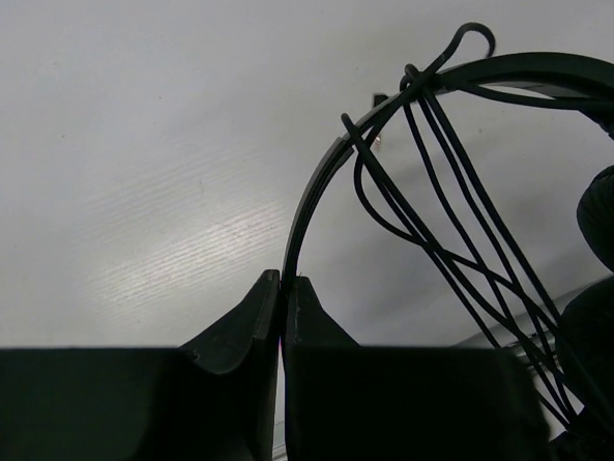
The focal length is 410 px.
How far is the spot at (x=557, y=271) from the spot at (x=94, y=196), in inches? approx 13.7 inches
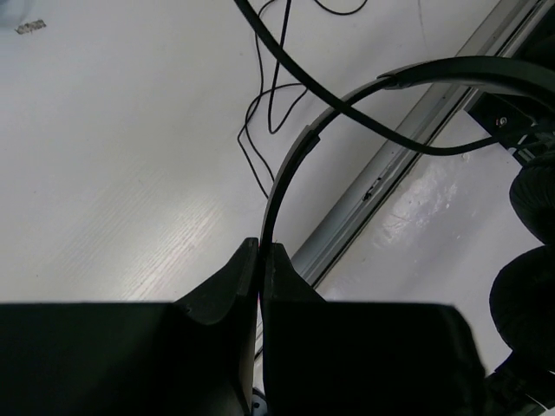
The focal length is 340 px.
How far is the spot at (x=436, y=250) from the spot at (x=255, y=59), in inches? approx 12.2 inches
